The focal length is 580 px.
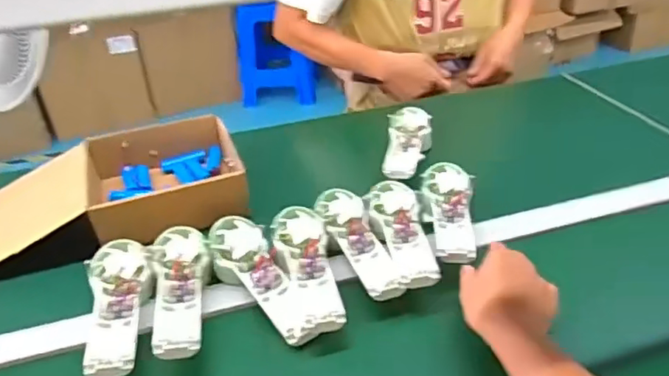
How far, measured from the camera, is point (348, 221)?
70.1 centimetres

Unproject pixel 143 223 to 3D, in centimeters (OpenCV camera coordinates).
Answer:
(-23.8, 4.5, 72.9)

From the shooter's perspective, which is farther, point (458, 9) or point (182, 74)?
point (182, 74)

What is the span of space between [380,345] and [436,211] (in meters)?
0.192

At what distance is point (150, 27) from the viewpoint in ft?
8.165

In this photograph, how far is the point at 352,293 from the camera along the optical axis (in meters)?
0.622

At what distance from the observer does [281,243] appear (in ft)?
2.200

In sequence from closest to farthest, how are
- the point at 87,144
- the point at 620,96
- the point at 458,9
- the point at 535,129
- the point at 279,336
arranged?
the point at 279,336
the point at 87,144
the point at 535,129
the point at 458,9
the point at 620,96

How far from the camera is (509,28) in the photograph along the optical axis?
115.8cm

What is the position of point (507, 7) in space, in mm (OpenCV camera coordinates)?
(354, -367, 1187)

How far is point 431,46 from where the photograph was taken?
111.6 centimetres

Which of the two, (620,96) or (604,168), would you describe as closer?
(604,168)

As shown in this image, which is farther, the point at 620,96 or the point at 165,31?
the point at 165,31

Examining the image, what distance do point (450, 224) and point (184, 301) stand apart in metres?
0.315

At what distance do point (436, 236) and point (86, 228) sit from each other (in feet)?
1.396

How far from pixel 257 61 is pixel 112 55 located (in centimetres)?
59.6

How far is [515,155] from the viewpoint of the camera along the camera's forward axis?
1.001 meters

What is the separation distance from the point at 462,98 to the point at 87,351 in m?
0.734

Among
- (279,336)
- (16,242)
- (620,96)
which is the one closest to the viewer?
(279,336)

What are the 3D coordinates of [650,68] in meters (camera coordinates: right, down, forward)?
(0.769, -0.291, 1.405)

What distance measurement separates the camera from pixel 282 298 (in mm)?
621

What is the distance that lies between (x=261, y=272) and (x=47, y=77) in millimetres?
2080

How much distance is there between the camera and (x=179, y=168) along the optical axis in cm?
88.8
